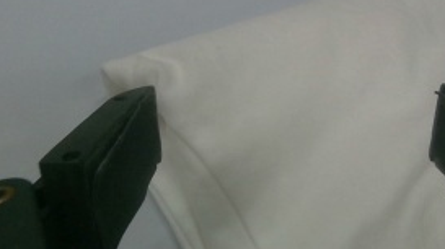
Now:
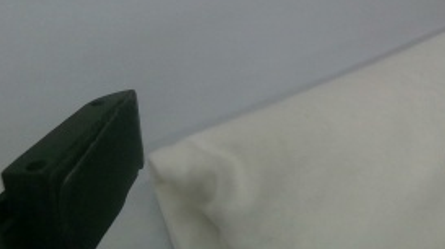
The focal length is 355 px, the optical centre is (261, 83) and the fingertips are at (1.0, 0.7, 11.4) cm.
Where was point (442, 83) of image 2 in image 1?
[373, 14]
